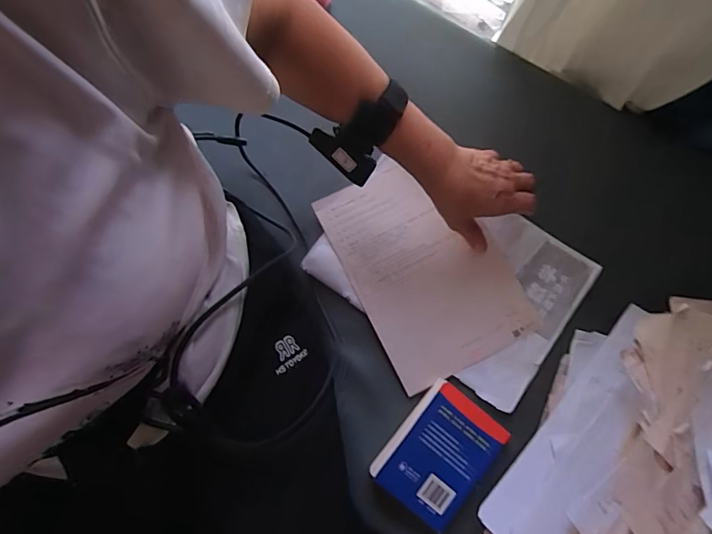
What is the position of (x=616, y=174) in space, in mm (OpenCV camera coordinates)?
(355, -126, 591)

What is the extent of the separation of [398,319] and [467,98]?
0.346 m

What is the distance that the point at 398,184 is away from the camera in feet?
1.760

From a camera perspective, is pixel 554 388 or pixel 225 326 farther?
pixel 554 388

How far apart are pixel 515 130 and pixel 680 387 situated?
1.293ft

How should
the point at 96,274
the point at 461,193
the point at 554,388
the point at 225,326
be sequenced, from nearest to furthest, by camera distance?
the point at 96,274, the point at 225,326, the point at 461,193, the point at 554,388

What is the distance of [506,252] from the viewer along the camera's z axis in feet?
1.700

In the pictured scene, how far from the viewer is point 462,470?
460 mm

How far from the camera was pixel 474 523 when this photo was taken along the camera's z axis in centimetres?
47.6

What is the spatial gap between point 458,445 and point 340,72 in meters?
0.384

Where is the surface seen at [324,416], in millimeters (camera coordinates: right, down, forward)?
(-36, 174, 506)

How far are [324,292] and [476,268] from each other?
0.602 ft

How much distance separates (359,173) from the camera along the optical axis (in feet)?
1.415

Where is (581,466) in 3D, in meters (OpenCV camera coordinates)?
(0.223, 0.198, 0.429)

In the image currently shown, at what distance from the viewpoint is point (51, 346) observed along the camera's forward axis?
0.666ft

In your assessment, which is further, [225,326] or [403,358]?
[403,358]

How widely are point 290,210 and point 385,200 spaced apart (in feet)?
0.384

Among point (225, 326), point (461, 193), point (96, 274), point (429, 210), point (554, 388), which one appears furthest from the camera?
point (429, 210)

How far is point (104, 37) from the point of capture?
0.171 m

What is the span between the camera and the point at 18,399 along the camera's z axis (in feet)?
0.689

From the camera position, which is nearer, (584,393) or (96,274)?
(96,274)

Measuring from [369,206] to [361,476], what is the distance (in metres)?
0.308

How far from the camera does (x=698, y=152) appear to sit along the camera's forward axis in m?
0.528
